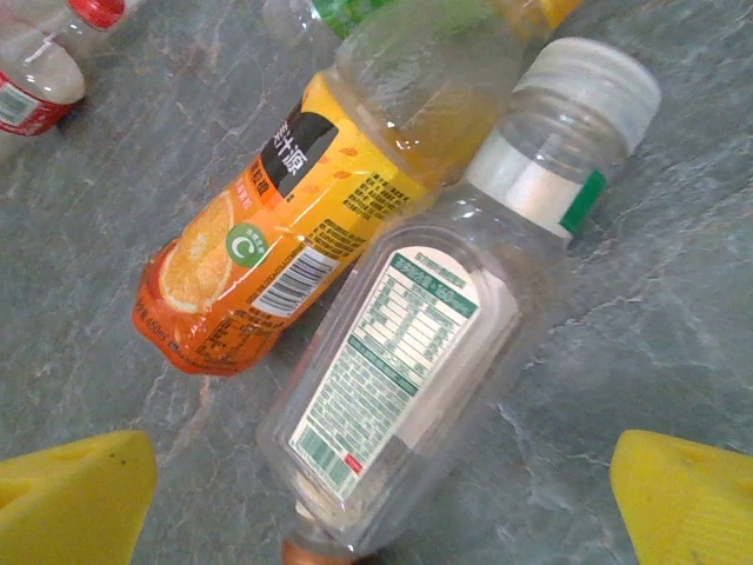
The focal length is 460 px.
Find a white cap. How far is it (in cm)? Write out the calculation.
Location: (586, 71)
Opposite edges: (539, 56), (652, 116)
Size in the image = √((652 − 539)² + (116 − 56)²) = 128 px
Real size ≈ 3.7 cm
Distance from the camera = focal length × real size / size in the image = 460 × 3.7 / 128 = 13.3 cm
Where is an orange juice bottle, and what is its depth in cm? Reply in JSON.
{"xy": [385, 126], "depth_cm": 14.5}
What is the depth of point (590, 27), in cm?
17.3
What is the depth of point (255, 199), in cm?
16.4
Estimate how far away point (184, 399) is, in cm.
25.5
